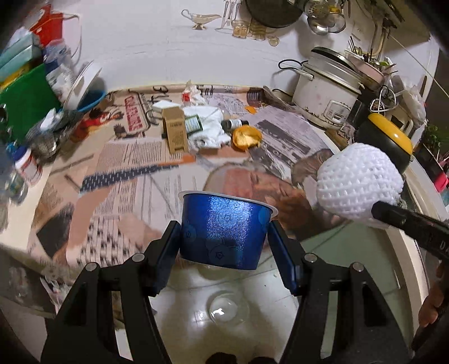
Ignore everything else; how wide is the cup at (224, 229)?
Probably around 5.4 cm.
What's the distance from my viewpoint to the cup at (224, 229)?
Looks like 9.5 cm.
